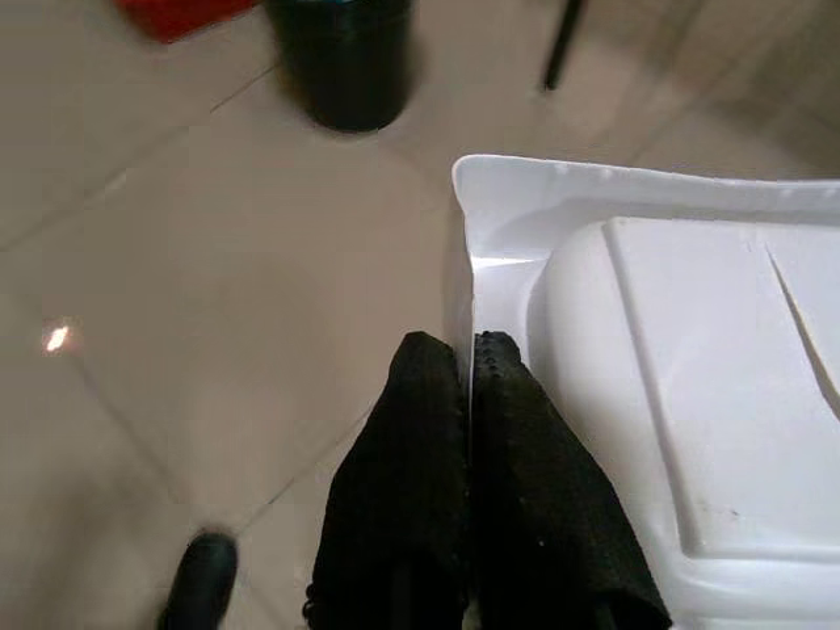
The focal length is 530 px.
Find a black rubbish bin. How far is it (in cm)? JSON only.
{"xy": [343, 46], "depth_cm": 77.1}
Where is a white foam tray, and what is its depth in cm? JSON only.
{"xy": [670, 302], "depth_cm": 10.6}
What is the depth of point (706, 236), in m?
0.108
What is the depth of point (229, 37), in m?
0.947
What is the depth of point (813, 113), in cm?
86.4
